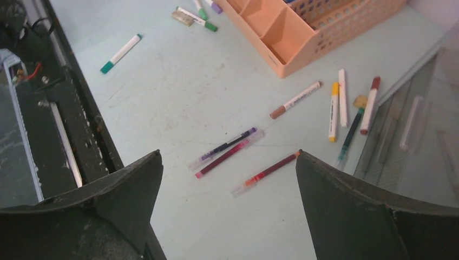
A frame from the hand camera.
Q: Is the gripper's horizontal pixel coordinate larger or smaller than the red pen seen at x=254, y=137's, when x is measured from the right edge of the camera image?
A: larger
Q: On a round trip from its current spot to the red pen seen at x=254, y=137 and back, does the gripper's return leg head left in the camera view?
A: yes
